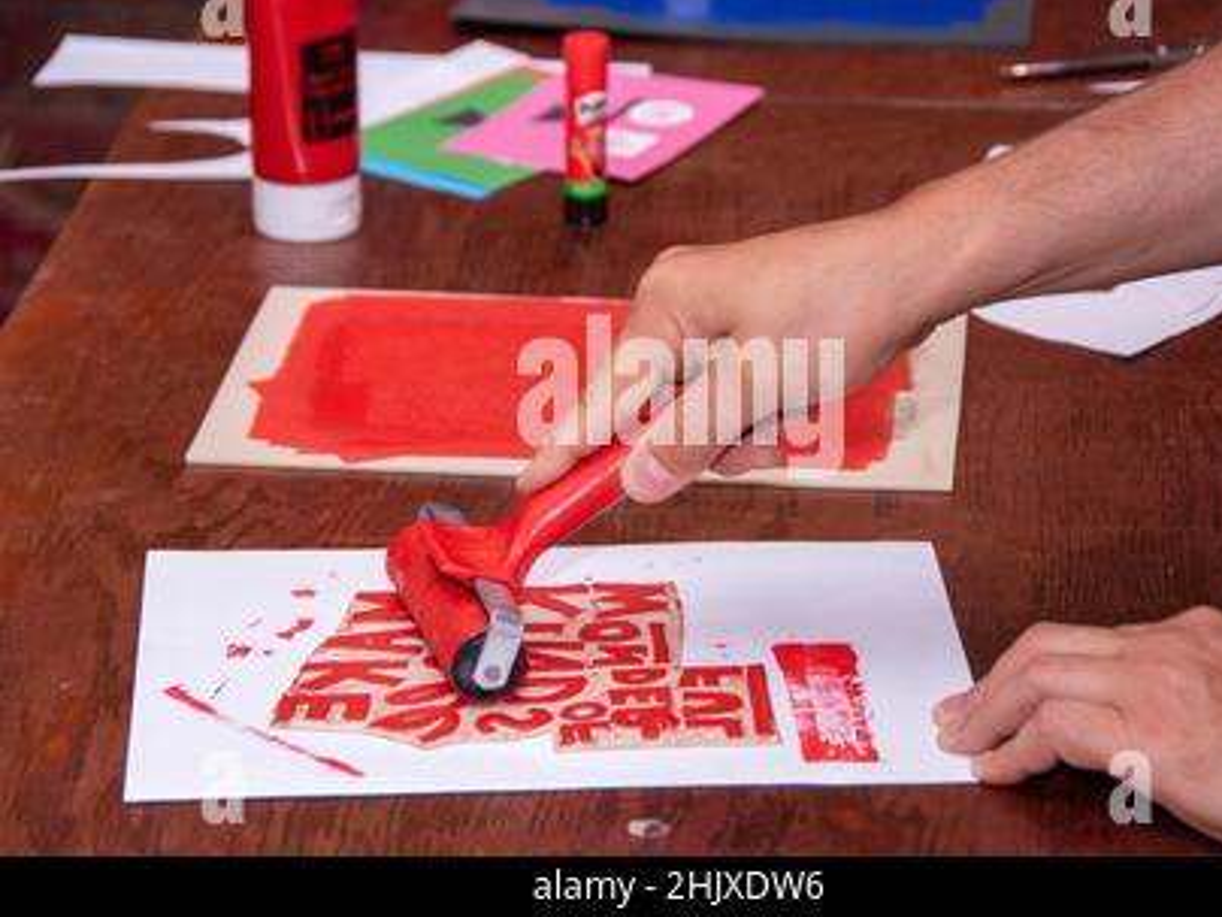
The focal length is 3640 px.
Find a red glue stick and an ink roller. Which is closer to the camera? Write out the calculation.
Red glue stick: at (585, 128), depth ≈ 171.4 cm
Ink roller: at (491, 573), depth ≈ 141.0 cm
Depths: 141.0 < 171.4
Closer: ink roller
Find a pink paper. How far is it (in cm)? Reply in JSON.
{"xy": [630, 131], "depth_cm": 183.9}
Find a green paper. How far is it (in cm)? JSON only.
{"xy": [443, 125], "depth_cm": 185.4}
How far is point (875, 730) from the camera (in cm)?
137.1
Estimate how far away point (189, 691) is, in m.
1.38
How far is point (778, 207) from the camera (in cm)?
176.5
